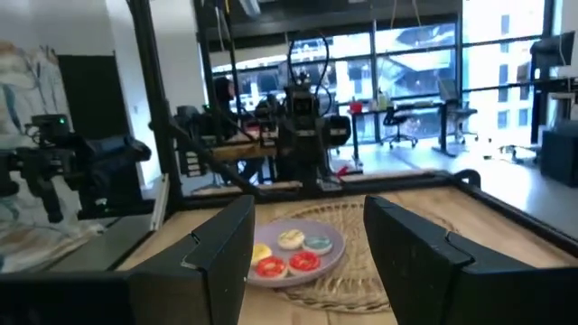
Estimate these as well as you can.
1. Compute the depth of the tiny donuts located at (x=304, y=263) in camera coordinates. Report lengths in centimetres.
Its depth is about 43 cm.
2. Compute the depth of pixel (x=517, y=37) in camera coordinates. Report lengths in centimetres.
Its depth is about 401 cm.
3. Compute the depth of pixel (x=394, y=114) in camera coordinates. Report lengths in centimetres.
Its depth is about 436 cm.
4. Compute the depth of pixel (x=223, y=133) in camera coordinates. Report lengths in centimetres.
Its depth is about 236 cm.
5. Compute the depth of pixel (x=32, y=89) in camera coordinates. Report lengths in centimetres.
Its depth is about 254 cm.
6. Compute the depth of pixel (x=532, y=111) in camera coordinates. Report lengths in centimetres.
Its depth is about 338 cm.
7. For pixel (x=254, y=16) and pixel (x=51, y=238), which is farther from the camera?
Pixel (x=254, y=16), by depth.
